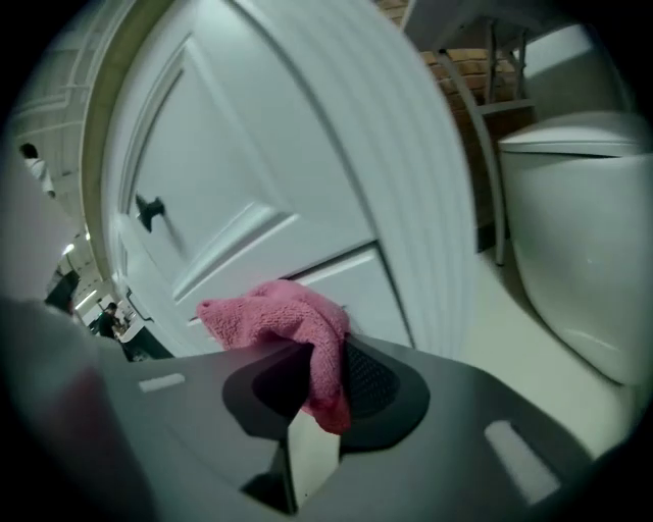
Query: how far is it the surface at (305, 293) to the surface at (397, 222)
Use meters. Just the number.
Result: 0.071
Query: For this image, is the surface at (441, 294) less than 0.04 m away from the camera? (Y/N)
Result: N.
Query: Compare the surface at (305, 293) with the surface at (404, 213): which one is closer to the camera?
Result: surface at (404, 213)
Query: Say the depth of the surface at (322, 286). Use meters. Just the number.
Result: 0.092
